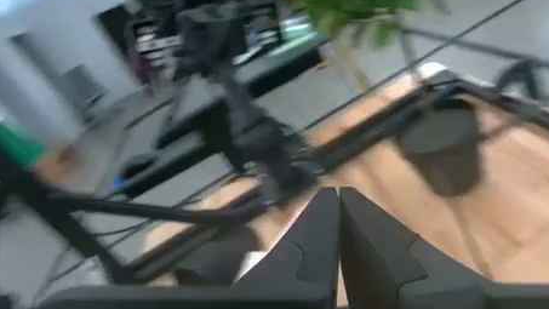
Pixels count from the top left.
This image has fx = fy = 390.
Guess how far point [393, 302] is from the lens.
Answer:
63 mm
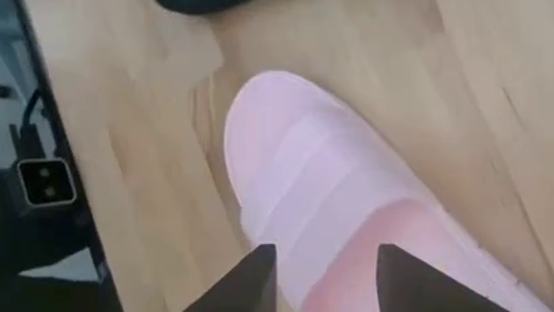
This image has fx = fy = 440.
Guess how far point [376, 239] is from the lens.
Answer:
212 mm
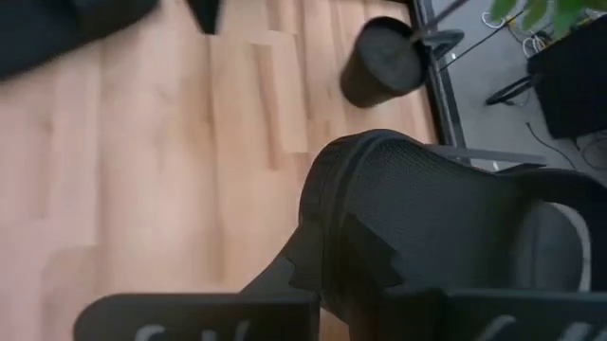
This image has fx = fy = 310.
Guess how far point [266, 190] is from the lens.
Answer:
425 mm
